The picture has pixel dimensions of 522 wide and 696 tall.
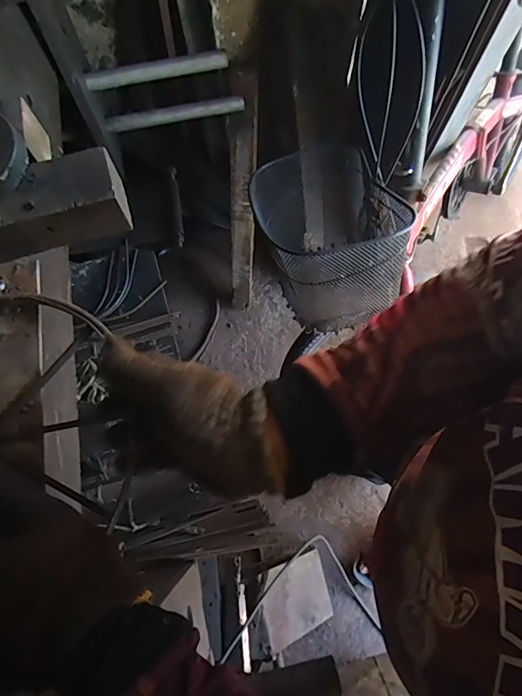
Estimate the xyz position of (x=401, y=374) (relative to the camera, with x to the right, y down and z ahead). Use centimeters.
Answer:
(9.1, 1.7, 29.3)

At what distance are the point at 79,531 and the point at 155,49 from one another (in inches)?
42.68

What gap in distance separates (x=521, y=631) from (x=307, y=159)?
0.963 meters

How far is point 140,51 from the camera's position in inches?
40.09

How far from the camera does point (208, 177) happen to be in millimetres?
1261

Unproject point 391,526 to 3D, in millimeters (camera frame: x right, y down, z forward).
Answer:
(106, 146, 368)

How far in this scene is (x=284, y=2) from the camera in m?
0.834

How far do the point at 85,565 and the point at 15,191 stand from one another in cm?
27.3

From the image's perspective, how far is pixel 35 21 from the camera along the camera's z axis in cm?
56.6

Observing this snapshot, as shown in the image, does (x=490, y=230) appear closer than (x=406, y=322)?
No

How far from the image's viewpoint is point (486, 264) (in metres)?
0.298

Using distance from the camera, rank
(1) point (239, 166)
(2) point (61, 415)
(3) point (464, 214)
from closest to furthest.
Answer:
(2) point (61, 415) → (1) point (239, 166) → (3) point (464, 214)

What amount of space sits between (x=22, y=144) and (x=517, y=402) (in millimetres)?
390

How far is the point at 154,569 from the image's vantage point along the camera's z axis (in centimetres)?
80.5

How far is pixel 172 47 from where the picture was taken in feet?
3.055

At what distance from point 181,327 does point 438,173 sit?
79.5 cm

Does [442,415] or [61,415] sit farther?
[61,415]

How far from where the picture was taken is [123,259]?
38.95 inches

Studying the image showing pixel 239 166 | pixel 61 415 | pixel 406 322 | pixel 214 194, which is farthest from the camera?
pixel 214 194

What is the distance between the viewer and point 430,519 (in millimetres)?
322

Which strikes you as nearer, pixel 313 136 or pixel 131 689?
pixel 131 689

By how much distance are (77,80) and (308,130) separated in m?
0.513

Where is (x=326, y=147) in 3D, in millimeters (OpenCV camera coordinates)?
(147, -452, 1016)
